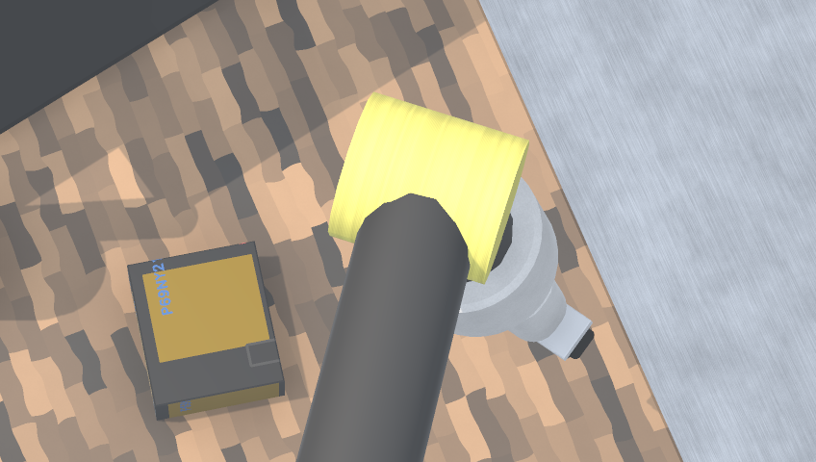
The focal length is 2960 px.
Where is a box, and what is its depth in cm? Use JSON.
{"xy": [206, 330], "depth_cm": 163.0}
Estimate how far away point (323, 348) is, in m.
1.657
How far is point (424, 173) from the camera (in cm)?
121.9
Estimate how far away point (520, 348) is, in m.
1.662
